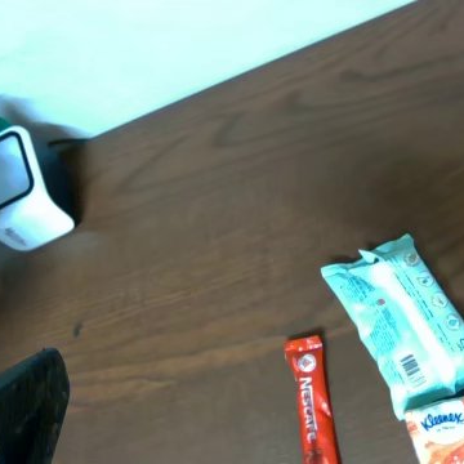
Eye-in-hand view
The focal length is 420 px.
the pale green packet at (425,349) depth from viewpoint: 321 millimeters
the red stick packet at (303,349) side-to-side offset: right by 28 millimeters
required lateral move for the pale green packet at (425,349): right
